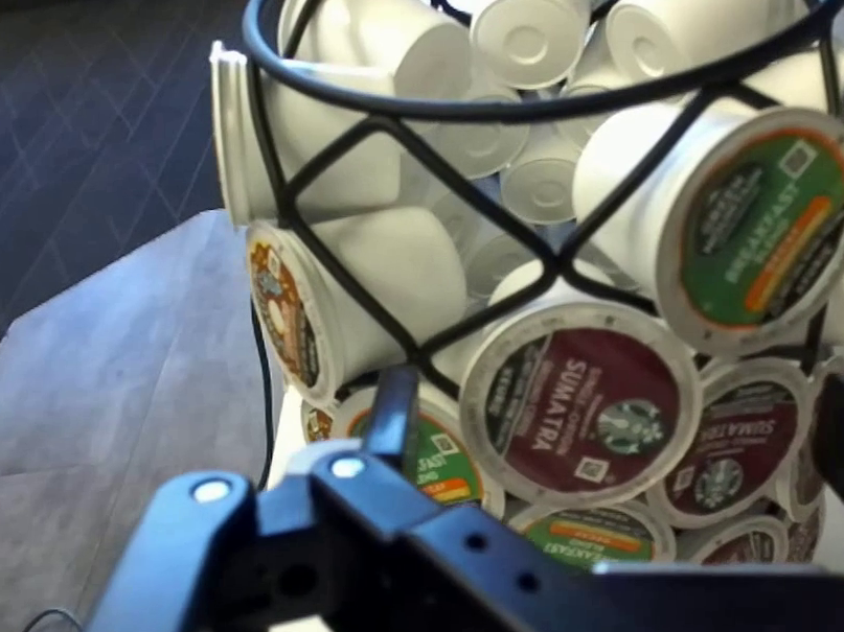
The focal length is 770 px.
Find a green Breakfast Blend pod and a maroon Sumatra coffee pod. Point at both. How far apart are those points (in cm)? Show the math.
Green Breakfast Blend pod: at (760, 232), depth ≈ 14.9 cm
Maroon Sumatra coffee pod: at (583, 411), depth ≈ 16.2 cm
Offset across the image ≈ 4.9 cm
Depth offset = 16.2 - 14.9 = 1.3 cm
Total distance = √(offset across the image² + depth offset²) = √(4.9² + 1.3²) = 5.1 cm
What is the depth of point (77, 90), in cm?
308.4
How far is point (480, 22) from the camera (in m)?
0.243
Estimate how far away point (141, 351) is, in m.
1.864
